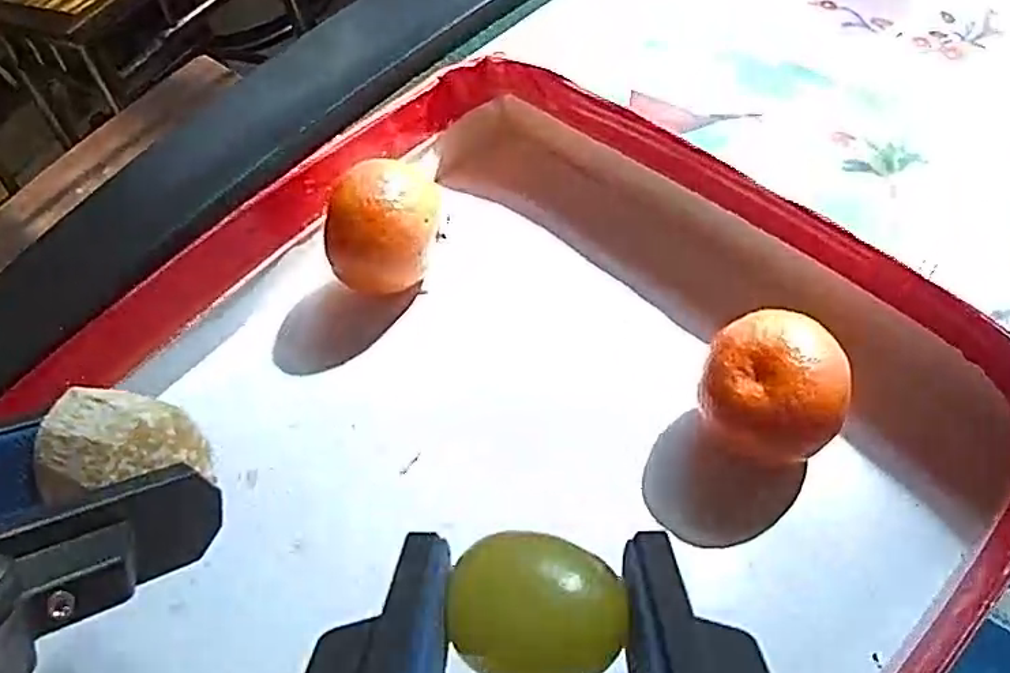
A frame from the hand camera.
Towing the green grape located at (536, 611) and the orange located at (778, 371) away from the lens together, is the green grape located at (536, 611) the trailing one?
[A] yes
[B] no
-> A
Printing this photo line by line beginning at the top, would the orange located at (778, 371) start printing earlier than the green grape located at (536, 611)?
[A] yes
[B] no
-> A
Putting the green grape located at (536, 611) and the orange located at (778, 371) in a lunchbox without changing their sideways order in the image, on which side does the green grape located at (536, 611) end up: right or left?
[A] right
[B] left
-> B
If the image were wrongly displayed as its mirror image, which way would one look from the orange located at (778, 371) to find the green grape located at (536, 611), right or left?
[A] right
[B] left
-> A
